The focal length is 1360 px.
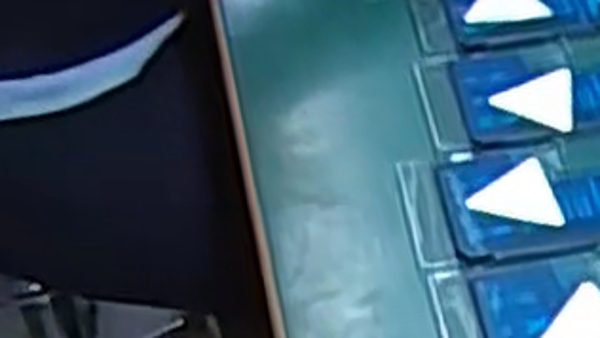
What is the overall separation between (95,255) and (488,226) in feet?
1.469

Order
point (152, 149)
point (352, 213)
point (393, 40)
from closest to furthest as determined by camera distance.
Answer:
point (352, 213)
point (393, 40)
point (152, 149)

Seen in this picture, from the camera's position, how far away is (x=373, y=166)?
2.272 feet

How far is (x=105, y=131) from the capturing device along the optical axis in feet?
3.166

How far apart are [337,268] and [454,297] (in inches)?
2.35

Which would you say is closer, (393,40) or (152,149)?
(393,40)

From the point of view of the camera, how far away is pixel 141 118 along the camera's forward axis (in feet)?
3.184

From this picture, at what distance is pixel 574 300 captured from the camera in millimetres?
606

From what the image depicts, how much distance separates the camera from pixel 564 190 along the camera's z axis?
66.5 centimetres

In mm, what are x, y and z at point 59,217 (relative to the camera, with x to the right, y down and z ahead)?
(-177, 36, 1008)

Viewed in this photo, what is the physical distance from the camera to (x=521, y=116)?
707 millimetres

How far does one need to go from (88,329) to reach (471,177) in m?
0.825

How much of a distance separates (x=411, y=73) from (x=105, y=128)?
0.293 metres

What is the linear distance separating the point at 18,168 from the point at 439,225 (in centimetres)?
43.1

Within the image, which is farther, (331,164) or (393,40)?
(393,40)

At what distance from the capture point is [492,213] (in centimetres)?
65.5

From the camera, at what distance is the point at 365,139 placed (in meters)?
0.715

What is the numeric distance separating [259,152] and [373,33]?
0.113 meters

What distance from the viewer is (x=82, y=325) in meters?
1.420

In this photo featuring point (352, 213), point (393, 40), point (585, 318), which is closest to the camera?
point (585, 318)

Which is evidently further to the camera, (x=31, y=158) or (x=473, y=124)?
(x=31, y=158)

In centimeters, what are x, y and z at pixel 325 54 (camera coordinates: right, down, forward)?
(1.5, -6.7, 79.5)

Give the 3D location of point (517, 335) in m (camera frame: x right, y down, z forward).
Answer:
(0.096, 0.074, 0.596)
